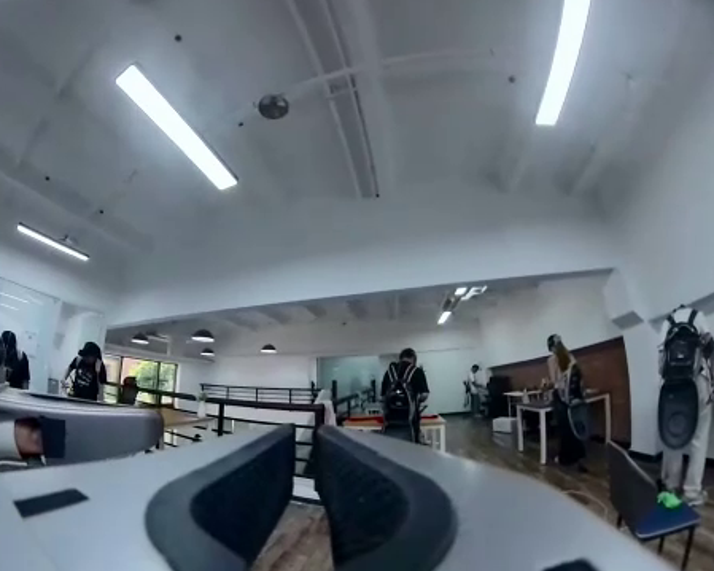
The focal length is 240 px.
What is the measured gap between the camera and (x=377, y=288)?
2.622m

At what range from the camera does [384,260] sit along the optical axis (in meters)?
2.748

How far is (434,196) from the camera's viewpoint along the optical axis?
9.678 feet

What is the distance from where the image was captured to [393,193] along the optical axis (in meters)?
3.068

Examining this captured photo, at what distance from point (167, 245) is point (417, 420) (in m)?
4.868

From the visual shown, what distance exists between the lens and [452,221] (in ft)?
9.123

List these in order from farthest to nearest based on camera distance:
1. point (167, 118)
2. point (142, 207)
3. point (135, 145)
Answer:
point (142, 207)
point (135, 145)
point (167, 118)

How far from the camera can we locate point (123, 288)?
357.2cm

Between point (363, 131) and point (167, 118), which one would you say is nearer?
point (167, 118)

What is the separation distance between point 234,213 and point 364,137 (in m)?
2.266

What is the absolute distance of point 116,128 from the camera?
166.0 cm

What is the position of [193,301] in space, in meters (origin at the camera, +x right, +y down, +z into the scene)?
(-2.419, 0.206, 3.031)

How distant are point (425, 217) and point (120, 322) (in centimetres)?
558.9

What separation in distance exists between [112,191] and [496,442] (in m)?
7.729

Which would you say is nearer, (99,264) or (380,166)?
(380,166)

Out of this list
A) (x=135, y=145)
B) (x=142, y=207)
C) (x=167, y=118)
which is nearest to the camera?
(x=167, y=118)

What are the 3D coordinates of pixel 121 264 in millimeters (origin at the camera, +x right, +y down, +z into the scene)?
(-5138, -588, 3771)

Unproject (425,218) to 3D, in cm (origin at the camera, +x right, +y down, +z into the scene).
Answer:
(82.4, -79.5, 285.9)

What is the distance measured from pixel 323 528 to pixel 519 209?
384.0cm

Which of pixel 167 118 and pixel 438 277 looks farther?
pixel 438 277

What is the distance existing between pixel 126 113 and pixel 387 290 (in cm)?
352.5

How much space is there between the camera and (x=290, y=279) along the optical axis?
286.6 cm

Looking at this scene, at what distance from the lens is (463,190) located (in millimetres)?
2914
